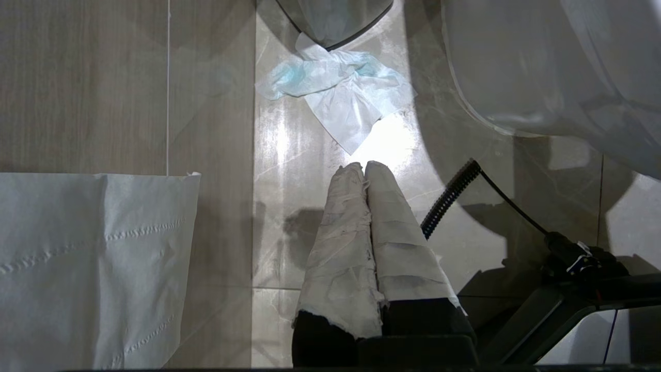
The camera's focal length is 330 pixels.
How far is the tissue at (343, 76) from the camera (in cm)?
58.5
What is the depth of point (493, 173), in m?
0.59
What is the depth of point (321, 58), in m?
0.58
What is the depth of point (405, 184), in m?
0.60
